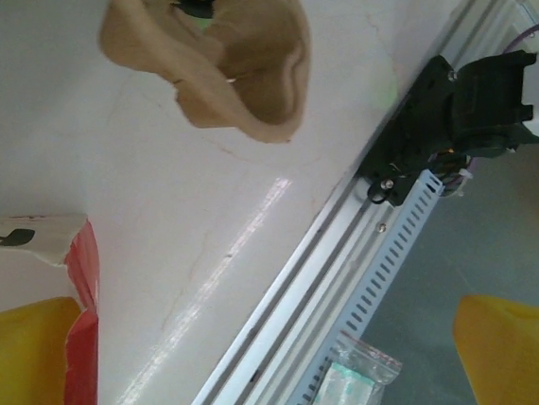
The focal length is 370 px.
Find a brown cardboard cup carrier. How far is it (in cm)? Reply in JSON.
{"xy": [238, 73], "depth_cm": 20.0}
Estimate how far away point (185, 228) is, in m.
0.341
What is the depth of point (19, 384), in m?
0.072
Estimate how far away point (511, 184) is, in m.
0.530
